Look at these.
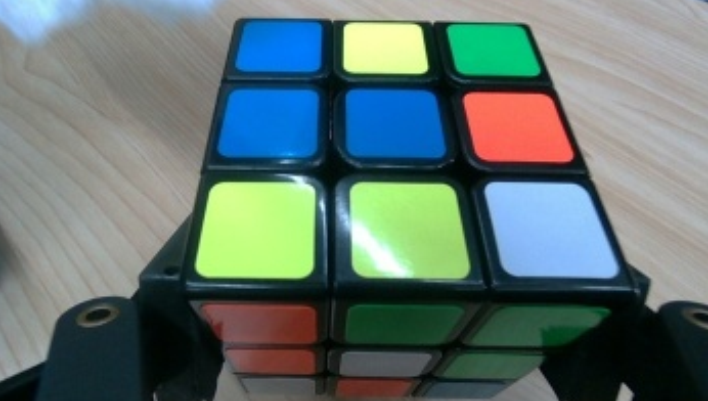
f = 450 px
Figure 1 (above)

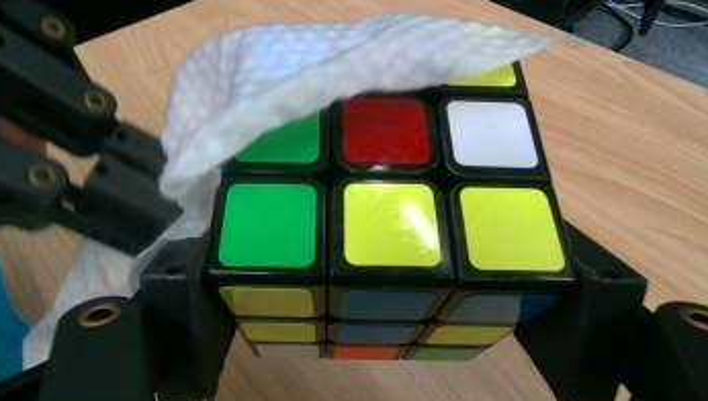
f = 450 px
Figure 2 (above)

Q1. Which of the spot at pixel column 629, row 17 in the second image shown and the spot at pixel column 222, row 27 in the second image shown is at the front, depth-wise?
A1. The spot at pixel column 222, row 27 in the second image shown

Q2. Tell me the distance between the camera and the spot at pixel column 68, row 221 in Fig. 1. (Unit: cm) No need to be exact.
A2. 16 cm

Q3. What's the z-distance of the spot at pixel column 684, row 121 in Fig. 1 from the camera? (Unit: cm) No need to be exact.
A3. 23 cm

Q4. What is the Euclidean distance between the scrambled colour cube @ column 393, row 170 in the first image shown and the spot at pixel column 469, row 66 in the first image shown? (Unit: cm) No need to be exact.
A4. 2 cm

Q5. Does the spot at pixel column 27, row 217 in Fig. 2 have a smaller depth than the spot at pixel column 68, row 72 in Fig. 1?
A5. Yes

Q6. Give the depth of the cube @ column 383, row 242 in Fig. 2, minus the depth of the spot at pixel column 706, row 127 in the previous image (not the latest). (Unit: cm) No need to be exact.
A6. -16 cm

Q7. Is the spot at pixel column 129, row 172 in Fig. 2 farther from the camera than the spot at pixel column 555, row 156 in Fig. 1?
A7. Yes

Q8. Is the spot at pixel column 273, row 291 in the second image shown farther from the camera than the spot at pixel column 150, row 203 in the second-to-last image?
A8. No

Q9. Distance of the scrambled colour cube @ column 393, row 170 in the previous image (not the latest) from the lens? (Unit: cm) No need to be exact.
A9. 6 cm

